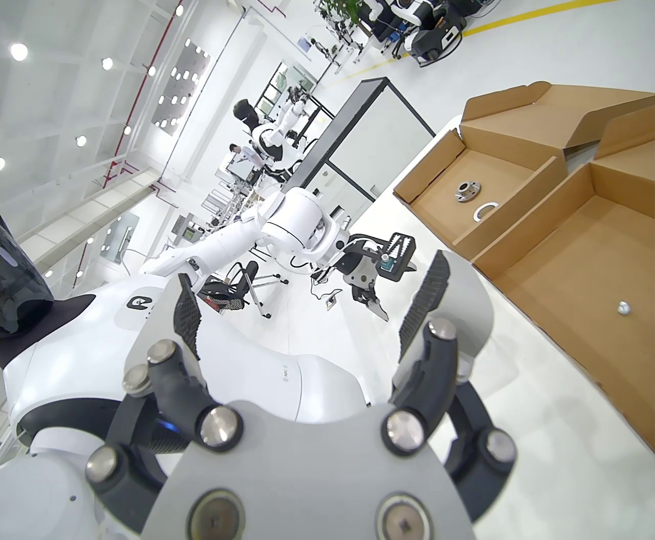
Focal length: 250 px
- d(the surface at (252, 312), the flanged metal hub near (465, 192)): 3.91 m
- the surface at (420, 505) vs the surface at (331, 69) closest: the surface at (420, 505)
- 3D dist the surface at (420, 505) to the surface at (177, 238): 6.64 m
- the surface at (177, 238) depth beyond the flanged metal hub near (465, 192): 5.26 m
- the surface at (151, 88) minus the surface at (228, 389) depth: 4.71 m
- distance from camera to the surface at (74, 280): 5.53 m
- est. distance the surface at (74, 280) to the surface at (331, 69): 7.32 m
- the surface at (252, 312) z-depth: 4.07 m
